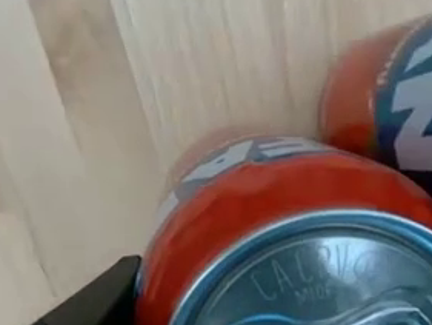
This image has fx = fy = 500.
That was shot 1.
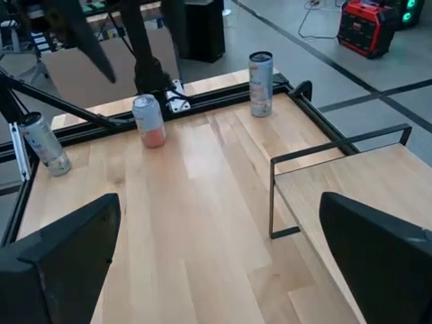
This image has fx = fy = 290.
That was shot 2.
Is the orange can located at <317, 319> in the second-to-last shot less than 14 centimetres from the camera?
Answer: Yes
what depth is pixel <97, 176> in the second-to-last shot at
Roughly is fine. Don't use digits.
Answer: Thirty-three centimetres
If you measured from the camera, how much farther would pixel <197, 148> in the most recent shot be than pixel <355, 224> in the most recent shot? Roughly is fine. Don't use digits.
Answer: Sixty-three centimetres
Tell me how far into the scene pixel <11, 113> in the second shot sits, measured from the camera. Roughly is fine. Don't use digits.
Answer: Sixty-nine centimetres
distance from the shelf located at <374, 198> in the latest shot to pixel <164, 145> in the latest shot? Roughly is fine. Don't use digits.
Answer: Fifty centimetres
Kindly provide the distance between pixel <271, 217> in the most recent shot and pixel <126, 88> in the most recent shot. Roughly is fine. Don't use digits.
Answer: One hundred eighty centimetres
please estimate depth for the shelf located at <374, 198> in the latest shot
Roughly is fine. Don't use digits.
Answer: Thirty-eight centimetres
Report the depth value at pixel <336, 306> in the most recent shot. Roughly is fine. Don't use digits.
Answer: Forty-two centimetres
